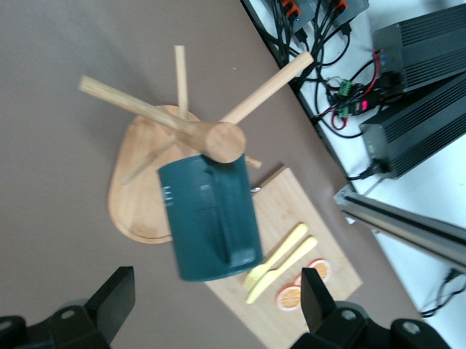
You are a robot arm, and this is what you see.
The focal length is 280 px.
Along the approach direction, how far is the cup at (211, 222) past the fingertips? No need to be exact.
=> 2 in
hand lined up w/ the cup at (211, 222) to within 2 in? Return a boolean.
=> true
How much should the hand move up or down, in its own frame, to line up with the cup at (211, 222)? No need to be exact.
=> up by 1 in
